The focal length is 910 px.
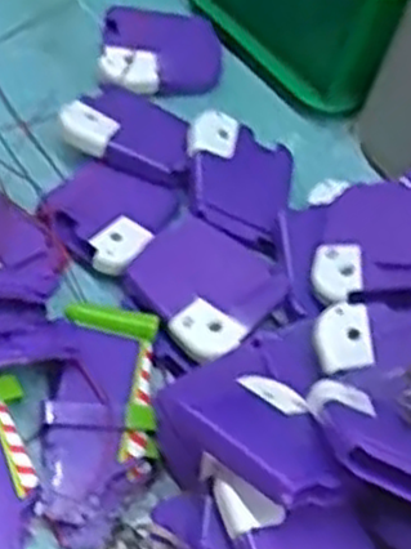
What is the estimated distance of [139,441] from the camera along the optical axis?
343 mm

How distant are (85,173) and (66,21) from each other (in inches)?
4.38

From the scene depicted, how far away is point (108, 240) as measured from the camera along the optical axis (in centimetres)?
39.3

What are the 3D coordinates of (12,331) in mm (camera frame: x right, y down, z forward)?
(-75, 22, 345)

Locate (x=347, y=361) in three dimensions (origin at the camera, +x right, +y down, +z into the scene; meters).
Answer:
(0.053, 0.033, 0.348)

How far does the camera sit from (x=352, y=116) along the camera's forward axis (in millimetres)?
474

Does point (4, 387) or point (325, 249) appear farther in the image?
point (325, 249)

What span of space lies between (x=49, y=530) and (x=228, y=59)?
10.24 inches

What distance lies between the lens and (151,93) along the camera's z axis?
0.463 meters

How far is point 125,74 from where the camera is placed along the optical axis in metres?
0.455

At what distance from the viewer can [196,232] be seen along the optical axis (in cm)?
40.5

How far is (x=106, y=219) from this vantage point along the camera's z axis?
1.314ft

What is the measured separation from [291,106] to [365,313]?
15.6 centimetres

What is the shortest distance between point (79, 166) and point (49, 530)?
0.173 meters

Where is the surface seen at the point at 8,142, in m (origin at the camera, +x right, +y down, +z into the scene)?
(-0.091, -0.060, 0.422)

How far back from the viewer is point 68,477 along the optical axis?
33.0 cm

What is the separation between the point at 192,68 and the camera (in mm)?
471

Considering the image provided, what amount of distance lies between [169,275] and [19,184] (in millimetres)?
80

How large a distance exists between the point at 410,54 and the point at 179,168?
112 mm
